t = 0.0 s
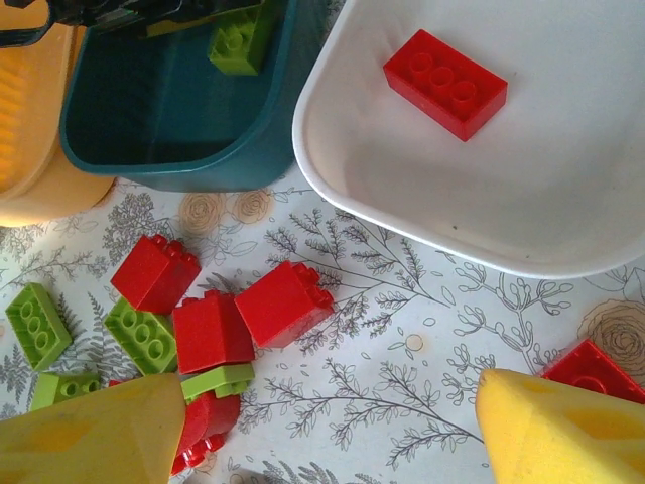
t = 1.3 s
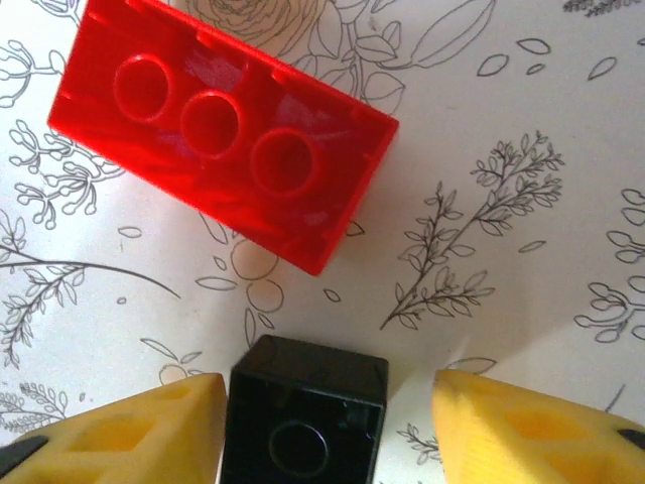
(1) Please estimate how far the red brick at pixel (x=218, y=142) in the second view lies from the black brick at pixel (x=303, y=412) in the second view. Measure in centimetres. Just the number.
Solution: 5.7
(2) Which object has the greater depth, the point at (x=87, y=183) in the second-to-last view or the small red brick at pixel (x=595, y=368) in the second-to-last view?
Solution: point at (x=87, y=183) in the second-to-last view
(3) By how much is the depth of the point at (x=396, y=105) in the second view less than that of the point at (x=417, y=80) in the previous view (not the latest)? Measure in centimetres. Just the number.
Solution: 13.3
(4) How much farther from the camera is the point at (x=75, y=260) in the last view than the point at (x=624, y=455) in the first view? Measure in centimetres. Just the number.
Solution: 5.2
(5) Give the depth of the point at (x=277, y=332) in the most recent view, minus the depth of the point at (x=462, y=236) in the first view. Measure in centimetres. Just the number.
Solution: -11.3
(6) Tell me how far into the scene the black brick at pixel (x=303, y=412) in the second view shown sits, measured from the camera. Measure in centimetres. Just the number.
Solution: 8.1
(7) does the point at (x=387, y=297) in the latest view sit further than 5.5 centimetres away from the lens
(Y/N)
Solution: Y
